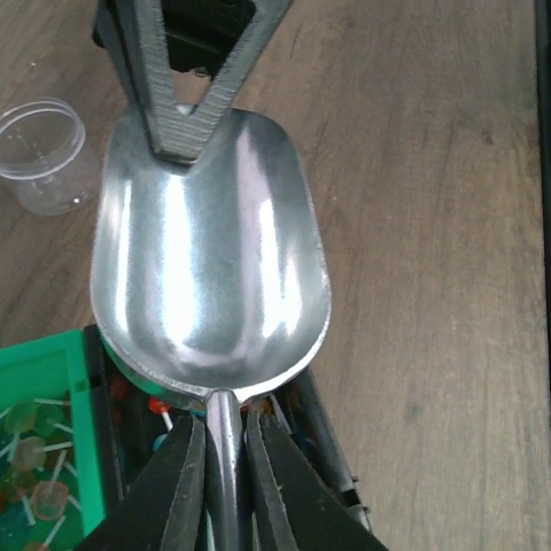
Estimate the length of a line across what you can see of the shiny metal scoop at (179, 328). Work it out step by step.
Real span ≈ 5.4 cm
Edges: (99, 327), (324, 332)
Span in the image = √((324 - 99)² + (332 - 327)²) = 225 px
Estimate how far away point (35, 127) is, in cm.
40.5
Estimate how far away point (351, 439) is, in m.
0.300
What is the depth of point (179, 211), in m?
0.135
